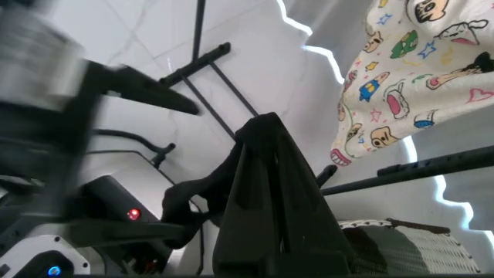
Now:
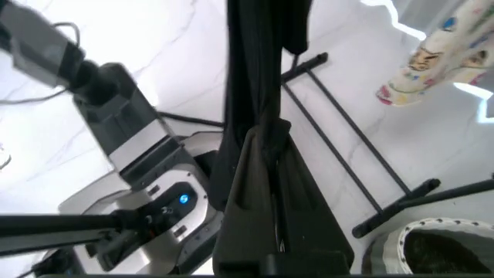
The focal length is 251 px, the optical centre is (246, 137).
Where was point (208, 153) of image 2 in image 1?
[96, 181]
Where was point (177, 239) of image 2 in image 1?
out of view
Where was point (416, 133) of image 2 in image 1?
[315, 122]
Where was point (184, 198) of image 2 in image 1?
[55, 269]
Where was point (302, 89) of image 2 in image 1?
[206, 83]
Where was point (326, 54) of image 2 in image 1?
[228, 44]
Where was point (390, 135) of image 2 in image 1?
[294, 126]
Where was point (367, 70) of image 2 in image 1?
[269, 61]
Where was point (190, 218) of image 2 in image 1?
out of view
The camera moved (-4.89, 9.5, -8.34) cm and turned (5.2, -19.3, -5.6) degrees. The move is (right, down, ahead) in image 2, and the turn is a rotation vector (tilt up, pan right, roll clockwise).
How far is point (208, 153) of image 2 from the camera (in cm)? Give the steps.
Match in image 1: (96, 181)
Lens distortion: small
Without the rotation = (96, 181) rotated by (-5.2, 19.3, 5.6) degrees = (189, 188)
Disparity in y = 188 - 153 = 35 px
Pixels from centre = 188 - 137 = 51 px
Depth = (focal length * move down - pixels from centre * move ahead) / disparity = (251 * 9.5 - 51 * (-8.34)) / 35 = (2384.5 - (-425.34)) / 35 = 2809.84 / 35 = 80.3 cm
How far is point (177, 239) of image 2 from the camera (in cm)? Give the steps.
Match in image 1: out of view, so can't triangulate
Depth by eye ≈ 49.0 cm
